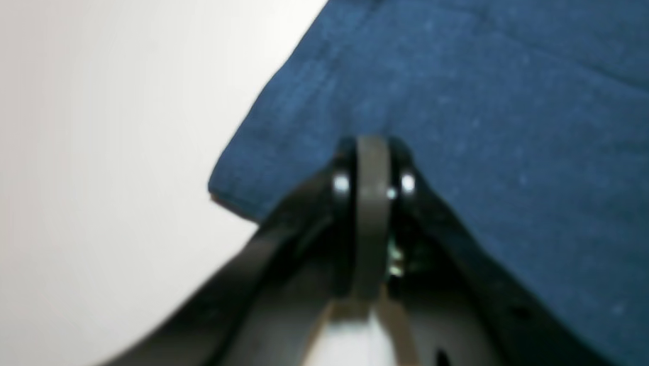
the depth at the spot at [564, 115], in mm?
About 120 mm from the camera.
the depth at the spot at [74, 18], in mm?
About 171 mm from the camera.
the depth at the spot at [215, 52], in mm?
About 149 mm from the camera.
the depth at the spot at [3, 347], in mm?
About 135 mm from the camera.
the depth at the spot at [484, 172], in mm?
About 120 mm from the camera.
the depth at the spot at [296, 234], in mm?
About 82 mm from the camera.
